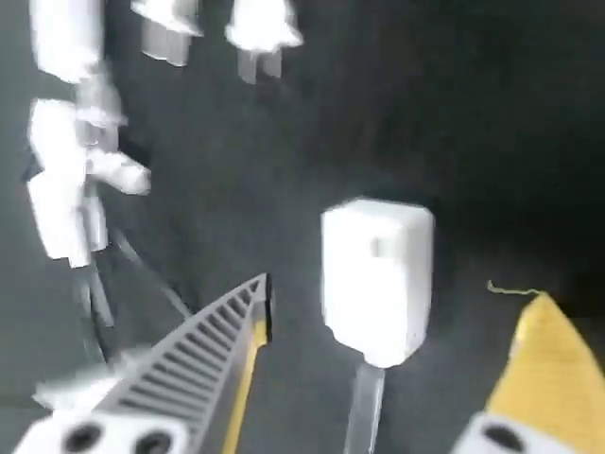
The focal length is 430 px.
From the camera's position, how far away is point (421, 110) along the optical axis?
15.2 cm

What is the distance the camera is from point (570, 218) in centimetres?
13.1

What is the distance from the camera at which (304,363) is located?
191 millimetres

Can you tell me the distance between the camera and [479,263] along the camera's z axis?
0.483ft

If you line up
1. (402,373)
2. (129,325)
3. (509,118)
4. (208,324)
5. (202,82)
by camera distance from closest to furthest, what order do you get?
1. (208,324)
2. (509,118)
3. (402,373)
4. (202,82)
5. (129,325)

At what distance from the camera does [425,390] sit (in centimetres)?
16.2

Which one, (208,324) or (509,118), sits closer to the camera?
(208,324)

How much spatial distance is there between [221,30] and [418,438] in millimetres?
190

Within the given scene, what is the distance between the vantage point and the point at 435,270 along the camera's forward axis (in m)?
0.156

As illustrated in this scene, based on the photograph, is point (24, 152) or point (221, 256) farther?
point (24, 152)

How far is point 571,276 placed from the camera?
5.24 inches

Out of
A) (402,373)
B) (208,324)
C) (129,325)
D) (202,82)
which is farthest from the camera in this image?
(129,325)

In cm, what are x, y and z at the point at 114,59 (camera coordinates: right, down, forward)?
(-9.7, -8.8, 23.5)

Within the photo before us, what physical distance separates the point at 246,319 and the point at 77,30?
0.640ft

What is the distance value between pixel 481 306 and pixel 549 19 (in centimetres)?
9.3

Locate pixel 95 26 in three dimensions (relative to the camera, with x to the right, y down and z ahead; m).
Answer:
(-0.106, -0.105, 0.232)

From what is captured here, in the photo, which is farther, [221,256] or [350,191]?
[221,256]

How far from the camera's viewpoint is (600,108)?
0.125 meters

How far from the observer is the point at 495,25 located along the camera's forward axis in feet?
0.447

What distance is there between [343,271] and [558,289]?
0.220 feet

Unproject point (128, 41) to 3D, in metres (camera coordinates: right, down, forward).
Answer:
(-0.087, -0.095, 0.228)

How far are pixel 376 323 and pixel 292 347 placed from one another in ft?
0.211

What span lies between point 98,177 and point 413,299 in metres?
0.189
